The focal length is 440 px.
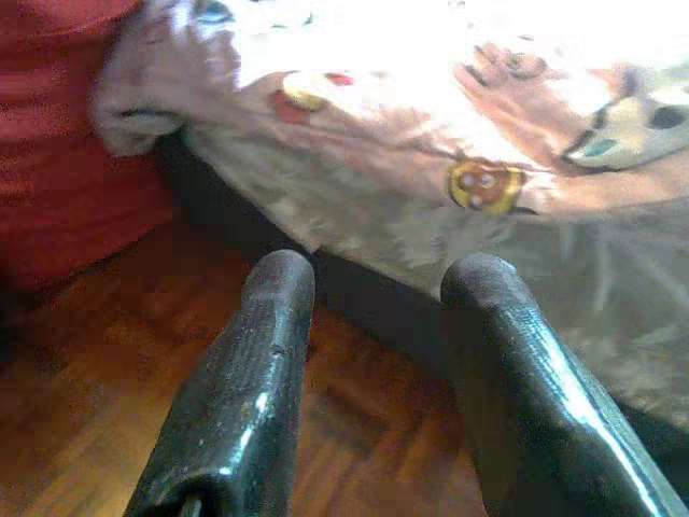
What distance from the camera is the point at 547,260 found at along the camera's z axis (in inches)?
19.63

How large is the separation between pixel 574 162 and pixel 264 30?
17.12 inches

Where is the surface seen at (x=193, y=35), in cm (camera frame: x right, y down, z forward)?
(-21.1, -31.2, 60.3)

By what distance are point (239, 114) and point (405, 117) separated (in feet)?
0.727

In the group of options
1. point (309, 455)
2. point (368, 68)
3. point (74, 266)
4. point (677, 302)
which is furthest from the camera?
point (74, 266)

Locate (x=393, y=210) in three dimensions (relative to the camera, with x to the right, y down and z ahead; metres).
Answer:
(0.063, -0.063, 0.568)

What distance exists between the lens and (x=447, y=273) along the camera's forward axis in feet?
0.337

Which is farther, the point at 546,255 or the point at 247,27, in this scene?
the point at 247,27

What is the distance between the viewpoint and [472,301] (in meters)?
0.083

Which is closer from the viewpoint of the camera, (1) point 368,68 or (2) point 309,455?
(1) point 368,68

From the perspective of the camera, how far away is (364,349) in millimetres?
844

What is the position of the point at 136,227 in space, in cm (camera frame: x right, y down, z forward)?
(-41.1, -6.2, 85.6)

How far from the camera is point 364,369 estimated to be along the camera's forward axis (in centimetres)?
82.3

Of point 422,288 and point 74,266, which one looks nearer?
point 422,288

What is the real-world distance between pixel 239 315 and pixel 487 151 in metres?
0.490

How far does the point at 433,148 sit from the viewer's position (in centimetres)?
50.7

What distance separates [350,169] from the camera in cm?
56.8

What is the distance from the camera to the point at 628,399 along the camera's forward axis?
1.824ft

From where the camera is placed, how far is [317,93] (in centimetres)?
54.4

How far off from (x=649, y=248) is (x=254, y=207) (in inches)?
22.18

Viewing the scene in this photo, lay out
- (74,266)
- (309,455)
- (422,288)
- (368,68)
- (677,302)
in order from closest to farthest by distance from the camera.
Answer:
(677,302)
(368,68)
(422,288)
(309,455)
(74,266)

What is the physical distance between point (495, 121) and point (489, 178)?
79 millimetres

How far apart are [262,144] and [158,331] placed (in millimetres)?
445
